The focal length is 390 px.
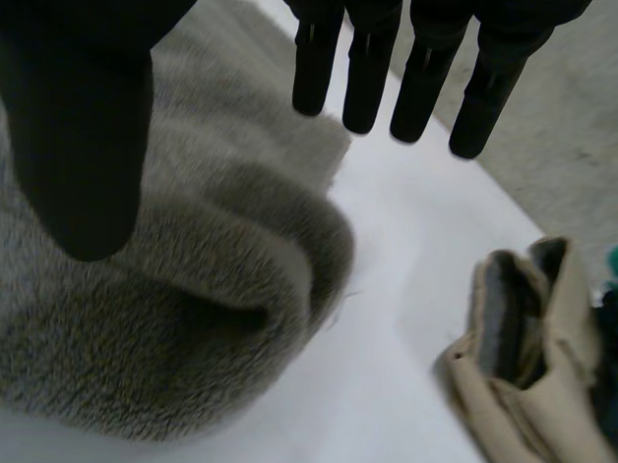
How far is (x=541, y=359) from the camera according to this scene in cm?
25.7

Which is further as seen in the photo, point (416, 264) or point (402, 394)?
point (416, 264)

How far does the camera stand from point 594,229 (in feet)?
1.822

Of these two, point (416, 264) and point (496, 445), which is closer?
point (496, 445)

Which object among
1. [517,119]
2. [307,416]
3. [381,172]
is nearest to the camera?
[307,416]

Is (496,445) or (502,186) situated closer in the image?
(496,445)

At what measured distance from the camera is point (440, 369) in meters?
0.264

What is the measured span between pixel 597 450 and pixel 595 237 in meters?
0.448

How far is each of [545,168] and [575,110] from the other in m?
0.085

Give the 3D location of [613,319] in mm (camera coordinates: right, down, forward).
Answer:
(232, 67, 294)

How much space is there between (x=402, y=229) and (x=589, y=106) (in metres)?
0.369

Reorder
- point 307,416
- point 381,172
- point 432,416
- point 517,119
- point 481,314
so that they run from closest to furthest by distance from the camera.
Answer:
1. point 307,416
2. point 432,416
3. point 481,314
4. point 381,172
5. point 517,119

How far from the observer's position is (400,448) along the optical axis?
0.209 meters

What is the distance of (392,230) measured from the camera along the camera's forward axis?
0.336m

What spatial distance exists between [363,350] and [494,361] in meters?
0.114

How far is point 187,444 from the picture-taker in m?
0.158

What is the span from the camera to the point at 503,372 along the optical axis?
0.921 feet

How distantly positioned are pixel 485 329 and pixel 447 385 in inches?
2.76

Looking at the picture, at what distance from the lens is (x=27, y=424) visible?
13.7 centimetres

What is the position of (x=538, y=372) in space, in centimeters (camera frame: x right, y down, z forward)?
(15.0, 9.2, 25.2)

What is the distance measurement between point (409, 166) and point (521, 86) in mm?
248

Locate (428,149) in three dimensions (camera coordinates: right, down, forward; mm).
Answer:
(156, -107, 506)

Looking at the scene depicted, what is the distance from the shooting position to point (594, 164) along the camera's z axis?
0.527 metres
